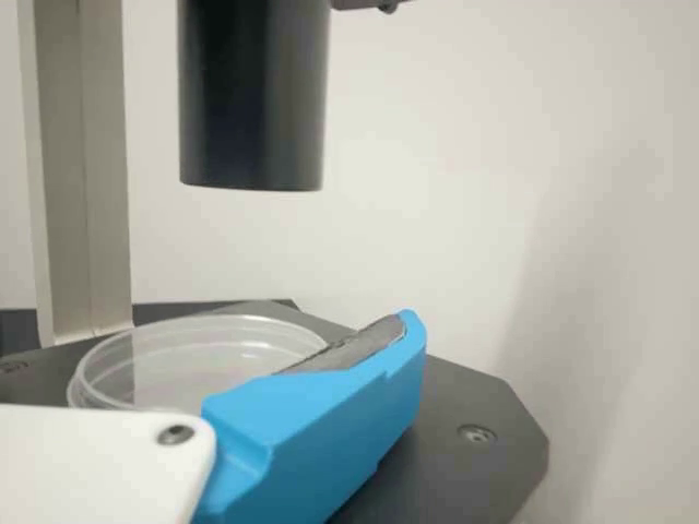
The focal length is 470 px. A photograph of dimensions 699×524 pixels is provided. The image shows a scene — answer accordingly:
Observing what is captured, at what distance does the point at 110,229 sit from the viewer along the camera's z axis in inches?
8.61

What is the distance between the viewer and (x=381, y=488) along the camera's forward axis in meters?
0.128

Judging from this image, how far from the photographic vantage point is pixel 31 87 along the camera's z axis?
18.9 centimetres

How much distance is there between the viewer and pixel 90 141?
0.675 feet

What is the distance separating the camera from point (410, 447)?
14.6 centimetres

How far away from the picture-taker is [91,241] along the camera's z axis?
21.4cm

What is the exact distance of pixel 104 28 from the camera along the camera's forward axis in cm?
20.2
